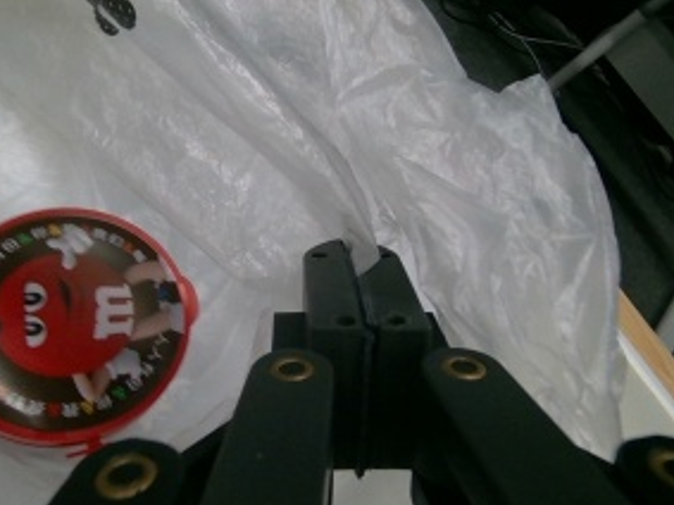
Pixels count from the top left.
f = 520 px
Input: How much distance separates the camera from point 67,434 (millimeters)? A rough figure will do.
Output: 124
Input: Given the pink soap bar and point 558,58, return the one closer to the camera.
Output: Not in view
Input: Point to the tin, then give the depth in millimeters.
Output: 63,320, 130mm
